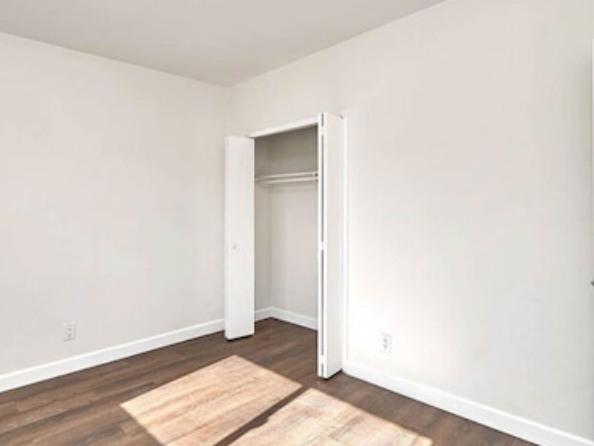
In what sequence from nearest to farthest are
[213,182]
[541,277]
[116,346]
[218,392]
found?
[541,277] < [218,392] < [116,346] < [213,182]

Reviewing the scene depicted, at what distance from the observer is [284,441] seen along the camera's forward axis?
7.18 ft

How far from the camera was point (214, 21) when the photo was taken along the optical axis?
103 inches

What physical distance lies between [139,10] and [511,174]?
2488mm

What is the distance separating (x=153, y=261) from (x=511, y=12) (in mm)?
3207

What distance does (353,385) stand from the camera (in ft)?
9.54

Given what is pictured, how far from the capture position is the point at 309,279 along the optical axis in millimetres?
4278

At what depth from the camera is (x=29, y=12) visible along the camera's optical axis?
7.61 feet

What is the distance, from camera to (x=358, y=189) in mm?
3023

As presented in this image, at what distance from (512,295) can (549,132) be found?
0.91 meters

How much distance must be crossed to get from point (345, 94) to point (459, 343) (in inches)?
76.1

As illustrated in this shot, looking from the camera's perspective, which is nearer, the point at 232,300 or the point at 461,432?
the point at 461,432

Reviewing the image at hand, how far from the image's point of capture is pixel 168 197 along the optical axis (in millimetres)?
3601

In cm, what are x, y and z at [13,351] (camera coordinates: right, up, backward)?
(-209, -95, -267)

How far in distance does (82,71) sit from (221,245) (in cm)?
207

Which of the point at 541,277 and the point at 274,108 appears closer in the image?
the point at 541,277

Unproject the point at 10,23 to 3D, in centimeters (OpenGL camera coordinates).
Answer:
(-199, 138, -244)

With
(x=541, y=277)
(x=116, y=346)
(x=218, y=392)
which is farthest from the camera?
(x=116, y=346)

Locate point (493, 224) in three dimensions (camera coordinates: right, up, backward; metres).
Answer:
(1.12, 0.00, -2.41)

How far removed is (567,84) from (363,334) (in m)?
1.99

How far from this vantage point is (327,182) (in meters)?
2.94

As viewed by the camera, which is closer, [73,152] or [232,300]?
[73,152]

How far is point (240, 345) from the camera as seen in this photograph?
3.66 metres
